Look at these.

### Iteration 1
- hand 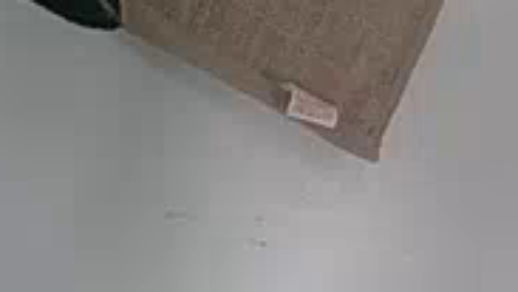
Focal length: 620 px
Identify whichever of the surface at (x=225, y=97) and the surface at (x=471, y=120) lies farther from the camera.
surface at (x=471, y=120)
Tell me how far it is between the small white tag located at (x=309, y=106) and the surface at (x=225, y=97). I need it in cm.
4.3

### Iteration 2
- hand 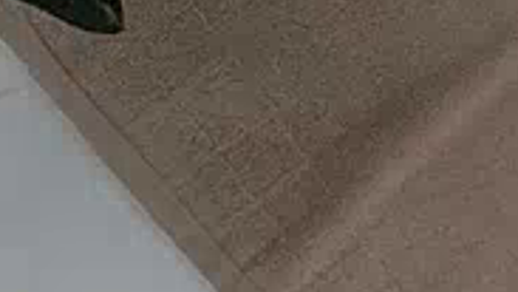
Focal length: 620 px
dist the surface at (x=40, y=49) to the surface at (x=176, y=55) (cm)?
5.1
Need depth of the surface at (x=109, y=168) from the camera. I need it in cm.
27.7
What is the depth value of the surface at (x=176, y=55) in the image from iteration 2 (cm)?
26.9

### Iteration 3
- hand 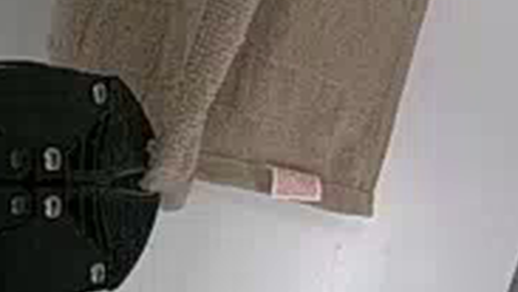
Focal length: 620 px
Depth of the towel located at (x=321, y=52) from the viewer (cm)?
31.4
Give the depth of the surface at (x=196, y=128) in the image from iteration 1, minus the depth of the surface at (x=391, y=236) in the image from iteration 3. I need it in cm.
-6.4
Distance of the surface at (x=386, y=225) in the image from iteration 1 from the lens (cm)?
37.4
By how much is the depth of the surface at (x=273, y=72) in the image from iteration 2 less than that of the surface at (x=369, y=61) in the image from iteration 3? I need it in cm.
5.2
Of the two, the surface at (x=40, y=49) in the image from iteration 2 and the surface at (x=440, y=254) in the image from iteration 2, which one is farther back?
surface at (x=440, y=254) in the image from iteration 2
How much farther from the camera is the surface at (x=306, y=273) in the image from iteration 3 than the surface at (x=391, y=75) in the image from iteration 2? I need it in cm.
6.9
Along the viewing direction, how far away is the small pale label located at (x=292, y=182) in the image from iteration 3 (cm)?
31.1
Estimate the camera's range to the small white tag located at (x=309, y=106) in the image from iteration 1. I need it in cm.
32.0
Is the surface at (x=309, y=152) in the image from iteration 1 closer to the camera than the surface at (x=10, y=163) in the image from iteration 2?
No
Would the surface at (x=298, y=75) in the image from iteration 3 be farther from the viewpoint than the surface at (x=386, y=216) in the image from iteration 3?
No
